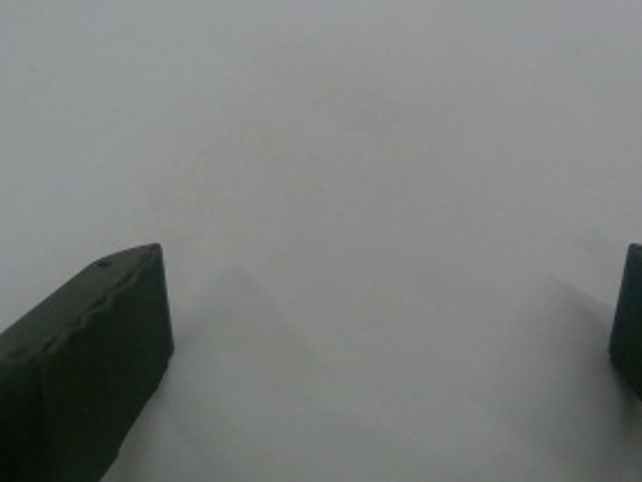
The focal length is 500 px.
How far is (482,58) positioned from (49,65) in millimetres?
117

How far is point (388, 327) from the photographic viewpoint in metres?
0.10

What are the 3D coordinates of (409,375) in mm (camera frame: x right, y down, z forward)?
(17, 26, 96)

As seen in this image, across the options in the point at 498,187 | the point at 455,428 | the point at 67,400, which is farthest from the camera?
the point at 498,187

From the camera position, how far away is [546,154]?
11.8 centimetres

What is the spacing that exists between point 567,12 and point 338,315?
4.43 inches

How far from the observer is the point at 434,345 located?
0.10 metres

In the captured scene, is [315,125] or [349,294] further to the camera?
[315,125]

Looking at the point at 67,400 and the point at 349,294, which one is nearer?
the point at 67,400

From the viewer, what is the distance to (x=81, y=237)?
0.11 m

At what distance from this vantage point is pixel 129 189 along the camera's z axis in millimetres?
118

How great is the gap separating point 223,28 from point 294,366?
0.318 ft

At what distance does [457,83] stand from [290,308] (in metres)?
0.07

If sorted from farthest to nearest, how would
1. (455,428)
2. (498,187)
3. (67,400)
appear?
(498,187), (455,428), (67,400)

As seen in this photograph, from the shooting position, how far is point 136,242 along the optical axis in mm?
112

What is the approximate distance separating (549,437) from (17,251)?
0.12 m

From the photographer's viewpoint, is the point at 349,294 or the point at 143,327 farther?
the point at 349,294

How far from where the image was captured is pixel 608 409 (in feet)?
0.30

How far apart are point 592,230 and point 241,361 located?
0.08 metres

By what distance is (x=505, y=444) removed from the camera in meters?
0.09

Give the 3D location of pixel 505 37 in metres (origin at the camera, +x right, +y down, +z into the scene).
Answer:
(0.052, -0.057, 0.136)

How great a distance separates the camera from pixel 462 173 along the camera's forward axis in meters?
0.12

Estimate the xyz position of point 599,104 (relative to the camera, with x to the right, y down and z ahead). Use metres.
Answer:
(0.072, -0.035, 0.124)
